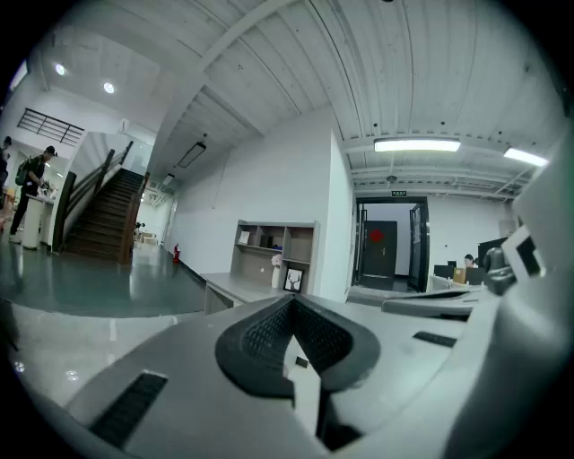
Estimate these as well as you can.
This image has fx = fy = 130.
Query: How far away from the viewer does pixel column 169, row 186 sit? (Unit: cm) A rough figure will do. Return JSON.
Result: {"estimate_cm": 394}
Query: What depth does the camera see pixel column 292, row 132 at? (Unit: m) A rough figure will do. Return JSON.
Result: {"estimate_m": 1.53}
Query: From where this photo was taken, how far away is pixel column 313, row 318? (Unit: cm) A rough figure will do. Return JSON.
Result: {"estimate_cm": 8}
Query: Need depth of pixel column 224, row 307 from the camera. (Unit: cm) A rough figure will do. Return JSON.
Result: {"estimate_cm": 124}
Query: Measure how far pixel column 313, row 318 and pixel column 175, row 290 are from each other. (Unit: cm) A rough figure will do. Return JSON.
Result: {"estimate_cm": 218}
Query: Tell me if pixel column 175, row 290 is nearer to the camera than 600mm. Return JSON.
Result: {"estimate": false}
